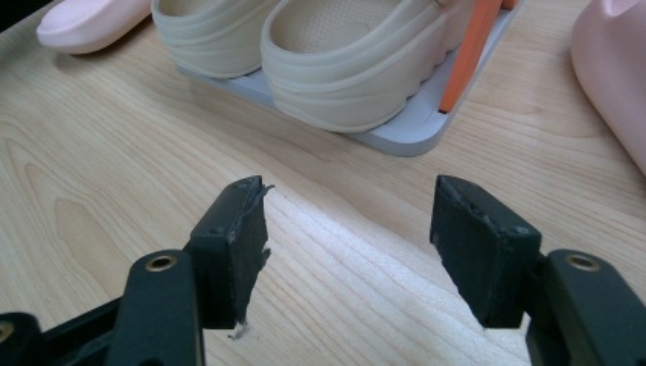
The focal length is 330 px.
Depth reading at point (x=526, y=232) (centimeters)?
6.9 cm.

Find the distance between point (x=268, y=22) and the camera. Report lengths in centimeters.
18.3 cm.

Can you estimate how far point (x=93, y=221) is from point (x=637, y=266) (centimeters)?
29.5 cm.

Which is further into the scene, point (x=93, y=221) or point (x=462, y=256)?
Point (x=93, y=221).

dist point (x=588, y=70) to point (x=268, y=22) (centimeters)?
17.9 cm.

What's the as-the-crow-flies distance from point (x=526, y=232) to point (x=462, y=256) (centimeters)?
2.0 cm.

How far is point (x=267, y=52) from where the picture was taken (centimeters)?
17.2 cm.

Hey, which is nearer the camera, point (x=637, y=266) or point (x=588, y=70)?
Point (x=637, y=266).

